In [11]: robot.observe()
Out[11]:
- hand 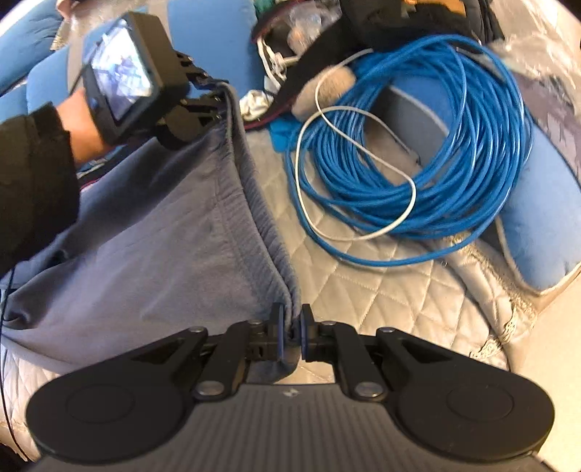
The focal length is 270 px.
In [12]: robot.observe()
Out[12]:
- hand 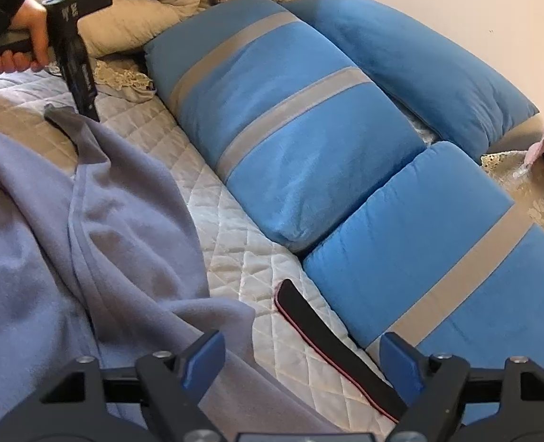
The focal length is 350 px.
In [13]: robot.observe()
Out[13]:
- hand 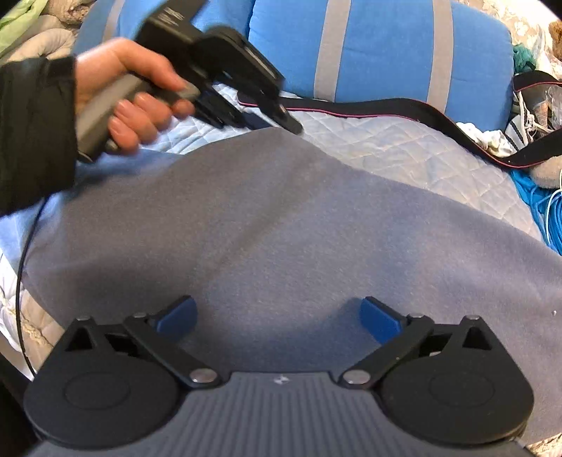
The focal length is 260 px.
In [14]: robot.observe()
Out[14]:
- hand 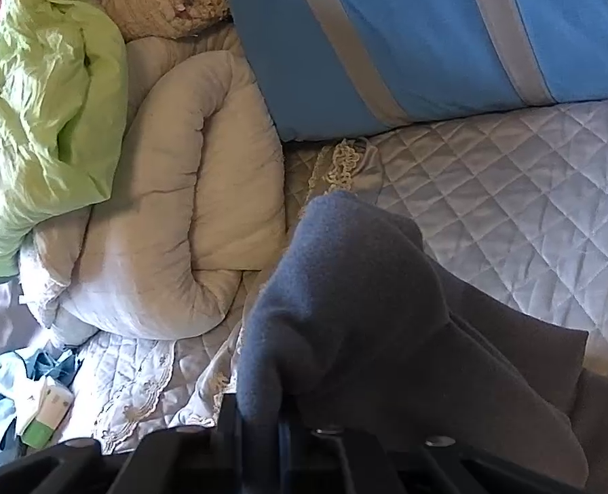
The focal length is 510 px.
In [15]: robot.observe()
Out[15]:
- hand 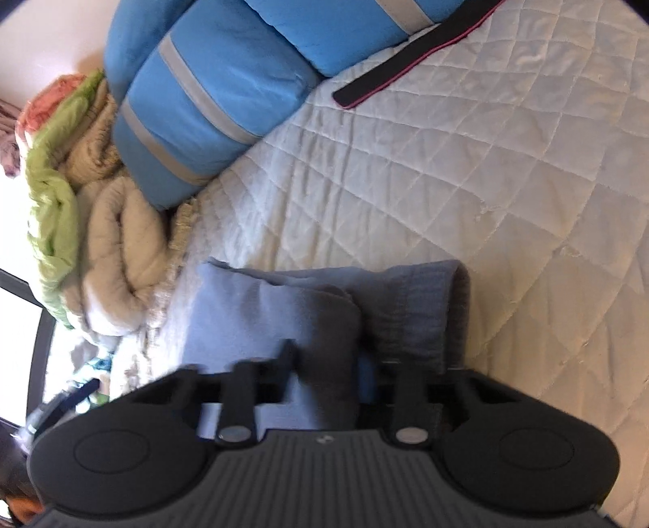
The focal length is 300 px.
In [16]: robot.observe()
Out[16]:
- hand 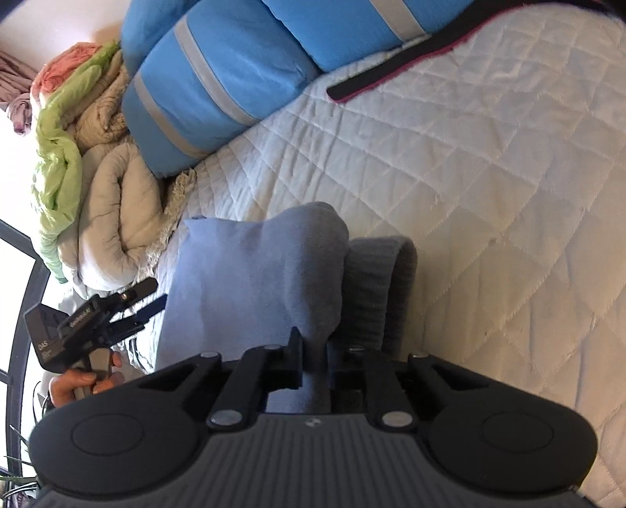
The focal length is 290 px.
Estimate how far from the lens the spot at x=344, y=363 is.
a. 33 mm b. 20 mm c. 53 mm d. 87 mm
d. 87 mm
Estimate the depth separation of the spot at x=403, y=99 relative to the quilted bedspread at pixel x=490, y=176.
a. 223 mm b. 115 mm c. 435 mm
b. 115 mm
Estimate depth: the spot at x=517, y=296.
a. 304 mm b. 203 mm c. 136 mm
c. 136 mm
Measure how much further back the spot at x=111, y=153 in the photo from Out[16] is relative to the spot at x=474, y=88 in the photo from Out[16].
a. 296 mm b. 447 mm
b. 447 mm
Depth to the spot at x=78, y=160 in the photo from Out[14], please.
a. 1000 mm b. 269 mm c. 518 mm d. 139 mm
c. 518 mm
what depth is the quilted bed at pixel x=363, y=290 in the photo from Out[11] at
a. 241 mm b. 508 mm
a. 241 mm
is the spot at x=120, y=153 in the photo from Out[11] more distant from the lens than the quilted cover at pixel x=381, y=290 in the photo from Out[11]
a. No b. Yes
b. Yes
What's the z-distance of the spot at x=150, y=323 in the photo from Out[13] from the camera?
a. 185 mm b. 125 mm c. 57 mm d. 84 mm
d. 84 mm
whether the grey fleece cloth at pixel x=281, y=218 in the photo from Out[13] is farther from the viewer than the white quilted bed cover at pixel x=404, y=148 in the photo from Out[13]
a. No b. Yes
a. No
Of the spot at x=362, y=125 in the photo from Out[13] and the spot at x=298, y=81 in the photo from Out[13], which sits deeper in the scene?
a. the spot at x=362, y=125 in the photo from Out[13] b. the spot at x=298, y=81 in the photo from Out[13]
b. the spot at x=298, y=81 in the photo from Out[13]
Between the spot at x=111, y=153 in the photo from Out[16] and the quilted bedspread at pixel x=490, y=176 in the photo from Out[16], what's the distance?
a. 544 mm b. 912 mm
b. 912 mm
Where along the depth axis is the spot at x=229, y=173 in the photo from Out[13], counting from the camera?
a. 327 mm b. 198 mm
b. 198 mm
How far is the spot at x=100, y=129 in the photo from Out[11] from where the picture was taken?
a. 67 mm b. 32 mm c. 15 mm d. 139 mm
d. 139 mm
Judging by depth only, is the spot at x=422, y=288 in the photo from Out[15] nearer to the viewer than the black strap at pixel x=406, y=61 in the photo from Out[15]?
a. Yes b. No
a. Yes
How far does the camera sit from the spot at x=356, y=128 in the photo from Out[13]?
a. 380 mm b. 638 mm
a. 380 mm
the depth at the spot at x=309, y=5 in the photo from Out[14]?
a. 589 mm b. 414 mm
a. 589 mm
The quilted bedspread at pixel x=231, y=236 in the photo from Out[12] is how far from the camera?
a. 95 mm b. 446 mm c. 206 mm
b. 446 mm
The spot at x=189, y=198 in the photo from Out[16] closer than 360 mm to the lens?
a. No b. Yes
a. No
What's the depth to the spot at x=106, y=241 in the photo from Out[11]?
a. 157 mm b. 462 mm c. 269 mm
c. 269 mm
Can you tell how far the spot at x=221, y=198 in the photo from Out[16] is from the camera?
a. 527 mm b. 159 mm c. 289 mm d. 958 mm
a. 527 mm
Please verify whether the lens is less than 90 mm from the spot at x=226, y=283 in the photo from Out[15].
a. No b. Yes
a. No
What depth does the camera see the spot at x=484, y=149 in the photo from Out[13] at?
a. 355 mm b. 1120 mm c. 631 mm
a. 355 mm
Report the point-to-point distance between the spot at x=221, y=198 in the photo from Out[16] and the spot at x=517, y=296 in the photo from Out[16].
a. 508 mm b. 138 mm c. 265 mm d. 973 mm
a. 508 mm
